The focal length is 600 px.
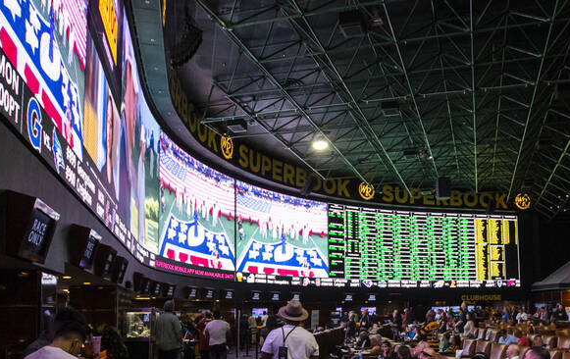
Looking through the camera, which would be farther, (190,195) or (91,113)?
(190,195)

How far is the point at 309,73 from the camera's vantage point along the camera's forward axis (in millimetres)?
15727

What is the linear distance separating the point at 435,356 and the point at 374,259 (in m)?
18.4

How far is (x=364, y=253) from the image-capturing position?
25009mm

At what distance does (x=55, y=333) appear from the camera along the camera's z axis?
3.16 metres

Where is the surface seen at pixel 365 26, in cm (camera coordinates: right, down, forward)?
(166, -304, 1236)

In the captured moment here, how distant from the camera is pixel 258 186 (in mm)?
21104

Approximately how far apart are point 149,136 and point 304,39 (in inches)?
155

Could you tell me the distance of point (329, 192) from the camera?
25.0 meters

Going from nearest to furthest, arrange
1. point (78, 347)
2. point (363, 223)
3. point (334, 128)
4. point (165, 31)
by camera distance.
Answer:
point (78, 347) → point (165, 31) → point (334, 128) → point (363, 223)

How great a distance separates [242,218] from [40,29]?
47.4 feet

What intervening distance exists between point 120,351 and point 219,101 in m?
11.9

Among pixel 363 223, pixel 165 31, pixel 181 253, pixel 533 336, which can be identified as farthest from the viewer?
pixel 363 223

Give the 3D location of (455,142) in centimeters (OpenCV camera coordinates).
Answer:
(598, -126, 2058)

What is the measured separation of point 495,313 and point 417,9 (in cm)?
1500

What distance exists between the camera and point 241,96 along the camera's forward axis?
16.6 m

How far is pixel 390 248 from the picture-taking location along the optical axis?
84.9 ft

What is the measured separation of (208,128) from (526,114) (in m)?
9.73

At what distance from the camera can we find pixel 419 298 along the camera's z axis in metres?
25.8

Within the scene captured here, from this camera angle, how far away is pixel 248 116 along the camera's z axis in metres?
17.4

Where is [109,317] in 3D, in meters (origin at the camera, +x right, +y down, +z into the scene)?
(-3.21, 2.57, 11.17)

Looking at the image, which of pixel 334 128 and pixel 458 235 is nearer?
pixel 334 128

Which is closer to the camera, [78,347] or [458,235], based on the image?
[78,347]
